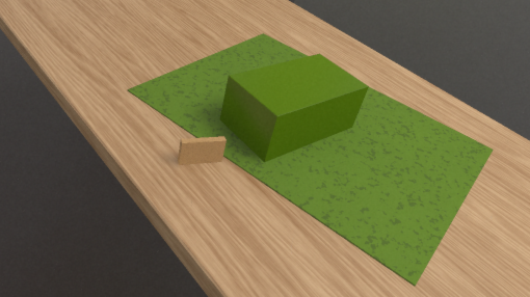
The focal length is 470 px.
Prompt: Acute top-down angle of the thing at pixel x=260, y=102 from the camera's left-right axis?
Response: around 40°

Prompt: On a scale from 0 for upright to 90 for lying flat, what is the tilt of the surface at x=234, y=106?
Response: around 0°

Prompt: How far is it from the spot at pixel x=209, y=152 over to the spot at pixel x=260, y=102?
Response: around 8 cm

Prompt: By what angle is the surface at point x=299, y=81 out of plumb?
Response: around 90°

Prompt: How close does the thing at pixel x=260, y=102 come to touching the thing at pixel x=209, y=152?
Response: around 4 cm

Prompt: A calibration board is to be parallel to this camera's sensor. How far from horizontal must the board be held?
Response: around 52°

